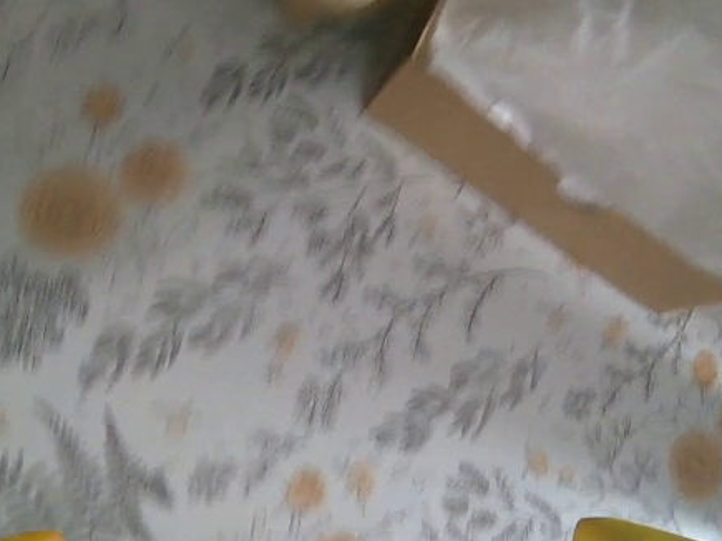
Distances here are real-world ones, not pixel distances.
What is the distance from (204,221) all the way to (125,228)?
1.42 inches

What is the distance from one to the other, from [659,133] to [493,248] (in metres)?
0.111

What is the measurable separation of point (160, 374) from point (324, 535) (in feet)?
0.345

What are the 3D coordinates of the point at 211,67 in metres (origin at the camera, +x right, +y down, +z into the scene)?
(-0.073, -0.098, 0.317)

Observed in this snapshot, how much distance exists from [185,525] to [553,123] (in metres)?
0.266

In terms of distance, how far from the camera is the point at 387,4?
36.3 centimetres

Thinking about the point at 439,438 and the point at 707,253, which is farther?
the point at 707,253

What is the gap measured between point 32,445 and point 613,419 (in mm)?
295

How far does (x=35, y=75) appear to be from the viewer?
284mm

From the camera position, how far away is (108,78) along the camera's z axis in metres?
0.296

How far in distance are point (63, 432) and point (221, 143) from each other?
15.0 centimetres

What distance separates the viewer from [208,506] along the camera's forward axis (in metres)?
0.271

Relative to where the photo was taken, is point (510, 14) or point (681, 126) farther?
point (681, 126)

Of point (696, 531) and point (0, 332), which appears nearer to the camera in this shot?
point (0, 332)

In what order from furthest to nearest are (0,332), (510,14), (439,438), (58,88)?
(510,14) → (439,438) → (58,88) → (0,332)

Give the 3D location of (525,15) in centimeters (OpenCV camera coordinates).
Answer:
(8.4, -13.1, 35.2)

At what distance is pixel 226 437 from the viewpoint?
11.07 inches

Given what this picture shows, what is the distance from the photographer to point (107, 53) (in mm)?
299

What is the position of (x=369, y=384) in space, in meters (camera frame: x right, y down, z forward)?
(0.003, 0.055, 0.312)

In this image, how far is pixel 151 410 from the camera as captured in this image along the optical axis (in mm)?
271

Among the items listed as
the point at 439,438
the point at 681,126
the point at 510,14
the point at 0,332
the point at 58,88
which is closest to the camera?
the point at 0,332

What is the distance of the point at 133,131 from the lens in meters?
0.295

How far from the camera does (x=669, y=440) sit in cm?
37.3
